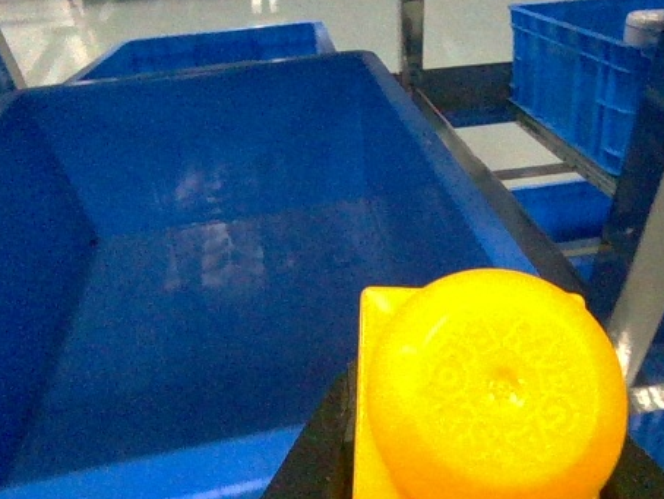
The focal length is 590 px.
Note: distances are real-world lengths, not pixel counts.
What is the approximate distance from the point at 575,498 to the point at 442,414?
0.02 m

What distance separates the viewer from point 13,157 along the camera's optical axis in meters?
0.54

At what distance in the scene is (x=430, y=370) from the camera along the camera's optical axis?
2.54 inches

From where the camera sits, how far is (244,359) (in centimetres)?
50.2

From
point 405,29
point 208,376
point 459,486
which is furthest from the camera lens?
point 405,29

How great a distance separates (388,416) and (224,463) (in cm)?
15.2

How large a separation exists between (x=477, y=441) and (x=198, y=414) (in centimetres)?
42.9

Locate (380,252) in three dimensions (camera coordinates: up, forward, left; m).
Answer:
(-0.003, 0.587, -0.049)

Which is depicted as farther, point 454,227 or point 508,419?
point 454,227

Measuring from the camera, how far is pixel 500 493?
0.06 m

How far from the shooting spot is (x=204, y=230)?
66.4 centimetres

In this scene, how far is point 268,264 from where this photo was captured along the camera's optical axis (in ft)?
1.99

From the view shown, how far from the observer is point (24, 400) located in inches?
18.25

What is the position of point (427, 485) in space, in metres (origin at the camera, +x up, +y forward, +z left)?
(-0.026, 0.064, -0.010)

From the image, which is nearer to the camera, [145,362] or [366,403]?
[366,403]

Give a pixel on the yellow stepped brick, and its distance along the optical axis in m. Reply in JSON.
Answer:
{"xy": [486, 435], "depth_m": 0.061}

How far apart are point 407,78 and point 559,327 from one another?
39.97 inches

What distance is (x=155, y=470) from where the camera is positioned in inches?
7.99
